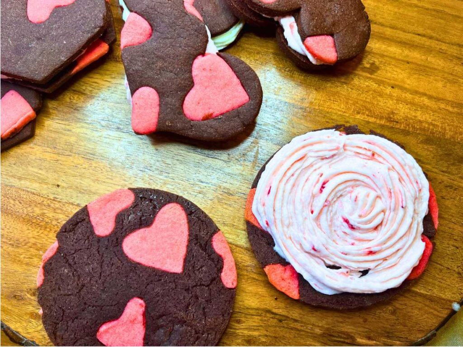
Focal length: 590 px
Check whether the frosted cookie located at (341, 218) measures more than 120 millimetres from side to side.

No.

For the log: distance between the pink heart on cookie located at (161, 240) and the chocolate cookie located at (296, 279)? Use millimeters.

Roughly 54 millimetres.

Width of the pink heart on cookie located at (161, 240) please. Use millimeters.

Roughly 26 millimetres.

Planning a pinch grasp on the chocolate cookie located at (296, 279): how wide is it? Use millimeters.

Roughly 70 millimetres.

